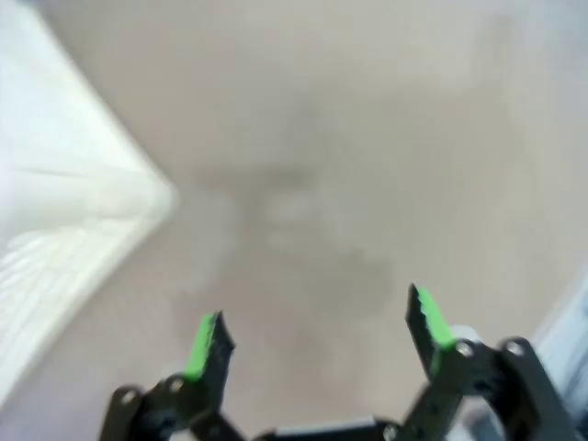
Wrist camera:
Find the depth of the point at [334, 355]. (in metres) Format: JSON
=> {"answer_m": 0.24}
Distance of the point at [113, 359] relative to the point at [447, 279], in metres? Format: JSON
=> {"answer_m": 0.27}
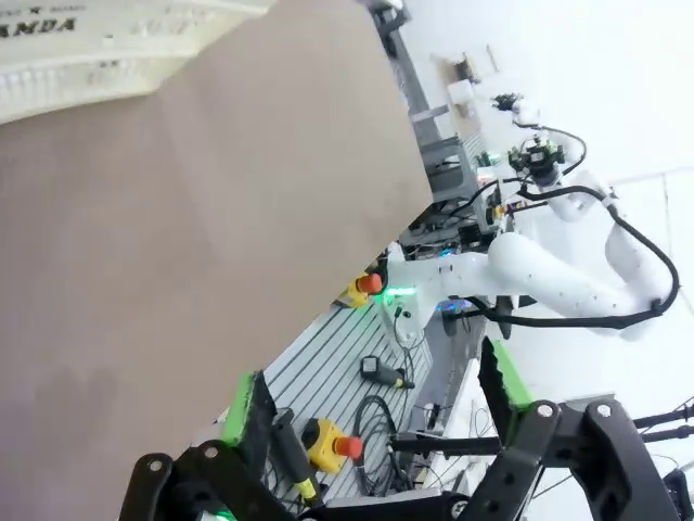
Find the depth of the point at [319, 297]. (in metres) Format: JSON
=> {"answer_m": 0.56}
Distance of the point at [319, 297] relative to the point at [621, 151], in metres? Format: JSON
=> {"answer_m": 4.35}
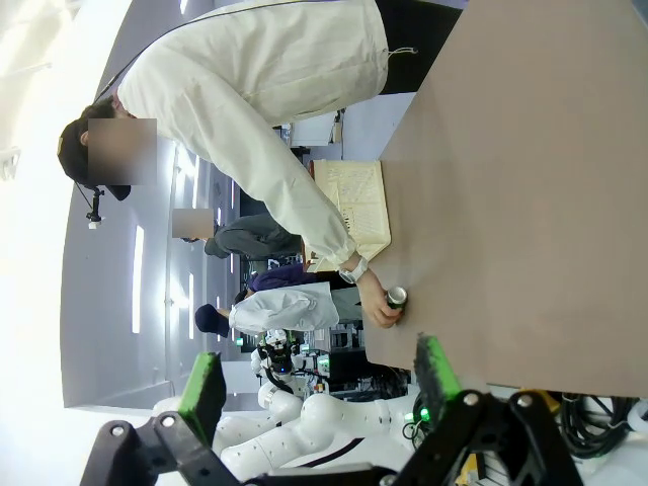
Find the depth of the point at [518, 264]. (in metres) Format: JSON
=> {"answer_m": 0.44}
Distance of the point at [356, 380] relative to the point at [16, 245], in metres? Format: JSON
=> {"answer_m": 3.05}
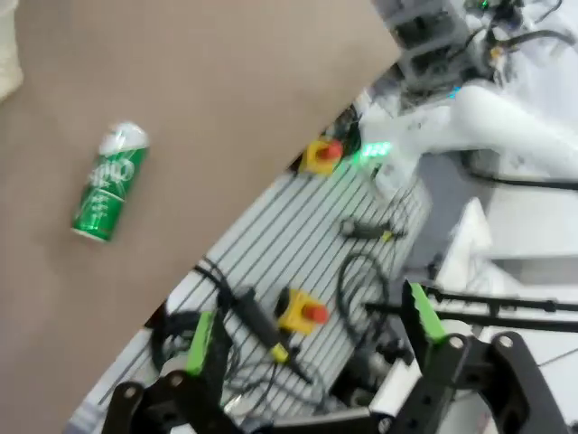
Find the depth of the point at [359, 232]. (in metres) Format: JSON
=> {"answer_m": 0.80}
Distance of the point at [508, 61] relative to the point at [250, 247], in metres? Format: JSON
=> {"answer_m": 3.24}
